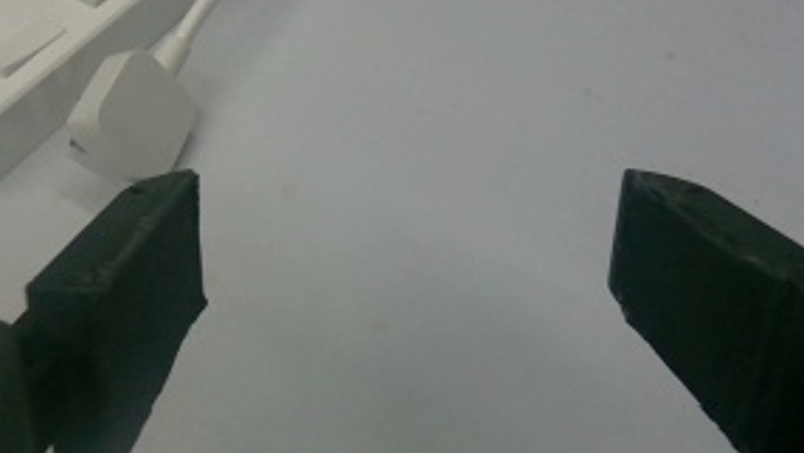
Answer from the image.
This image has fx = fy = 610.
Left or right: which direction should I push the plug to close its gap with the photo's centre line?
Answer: right
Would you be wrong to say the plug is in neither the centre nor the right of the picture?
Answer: no
